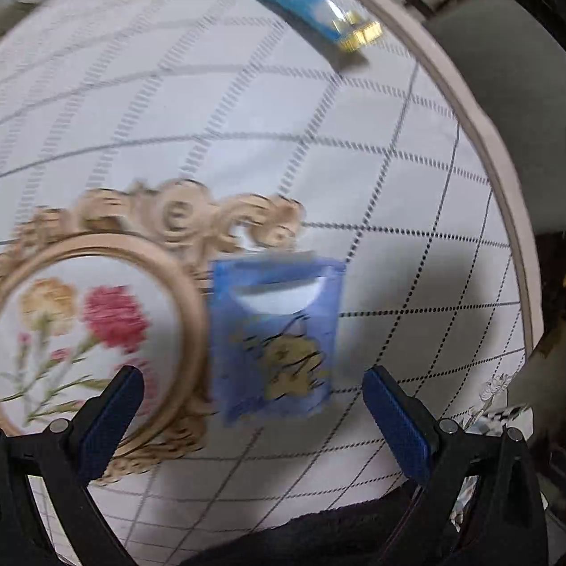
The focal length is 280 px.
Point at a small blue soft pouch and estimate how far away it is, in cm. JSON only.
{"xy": [276, 334], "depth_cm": 14.6}
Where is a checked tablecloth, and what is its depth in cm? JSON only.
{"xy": [204, 118], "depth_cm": 13.2}
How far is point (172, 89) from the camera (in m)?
0.13
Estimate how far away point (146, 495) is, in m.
0.17
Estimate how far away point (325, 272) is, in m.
0.14
